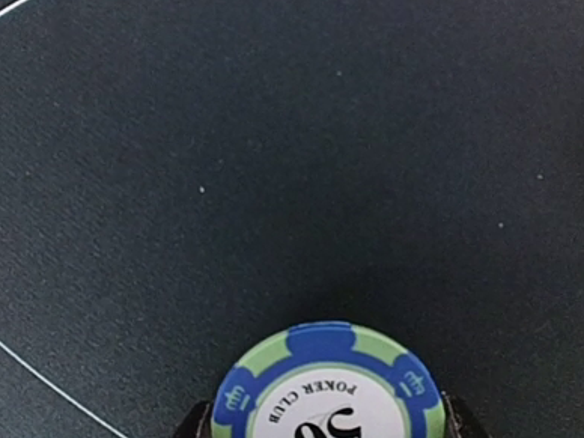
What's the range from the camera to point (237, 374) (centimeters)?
8.5
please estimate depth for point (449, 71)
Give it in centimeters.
9.8
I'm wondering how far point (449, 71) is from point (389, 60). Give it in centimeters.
1.3
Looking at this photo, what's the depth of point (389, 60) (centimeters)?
9.8
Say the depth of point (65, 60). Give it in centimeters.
10.1
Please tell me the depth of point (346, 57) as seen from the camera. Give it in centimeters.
9.9
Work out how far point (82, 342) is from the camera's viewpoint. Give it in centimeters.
10.1
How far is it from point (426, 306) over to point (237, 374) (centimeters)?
3.9
